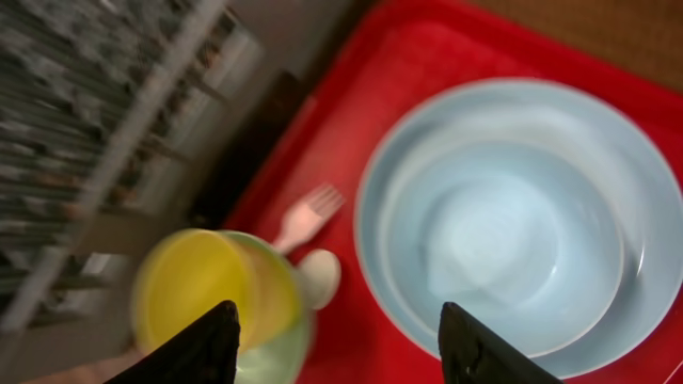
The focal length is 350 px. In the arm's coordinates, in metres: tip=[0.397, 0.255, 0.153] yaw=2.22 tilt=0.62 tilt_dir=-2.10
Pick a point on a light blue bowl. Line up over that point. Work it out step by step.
Light blue bowl: at (489, 115)
Going straight down, the gripper lands at: (397, 271)
Gap right in the picture ≈ 0.064 m
Gap up in the picture ≈ 0.104 m
Picture right, in the arm's axes = (cos(yaw), sin(yaw)) = (cos(2.22), sin(2.22)) = (-0.605, 0.797)
Picture up, in the arm's axes = (-sin(yaw), cos(yaw)) = (-0.797, -0.605)
Move = gap right · picture right + gap up · picture up = 0.064 · (-0.605, 0.797) + 0.104 · (-0.797, -0.605) = (-0.122, -0.012) m
New position = tip + move = (0.397, 0.255) + (-0.122, -0.012) = (0.275, 0.243) m
Length of the move = √((-0.122)² + (-0.012)²) = 0.123 m
Lined up to begin with (within 0.02 m)? 0.123 ≥ 0.02, so no
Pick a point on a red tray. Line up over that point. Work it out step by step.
Red tray: at (428, 46)
Going straight down, the gripper lands at: (397, 271)
Gap right in the picture ≈ 0.026 m
Gap up in the picture ≈ 0.167 m
Picture right, in the arm's axes = (cos(yaw), sin(yaw)) = (cos(2.22), sin(2.22)) = (-0.605, 0.797)
Picture up, in the arm's axes = (-sin(yaw), cos(yaw)) = (-0.797, -0.605)
Move = gap right · picture right + gap up · picture up = 0.026 · (-0.605, 0.797) + 0.167 · (-0.797, -0.605) = (-0.149, -0.080) m
New position = tip + move = (0.397, 0.255) + (-0.149, -0.080) = (0.248, 0.175) m
Length of the move = √((-0.149)² + (-0.080)²) = 0.169 m
Lined up to begin with (within 0.02 m)? 0.169 ≥ 0.02, so no
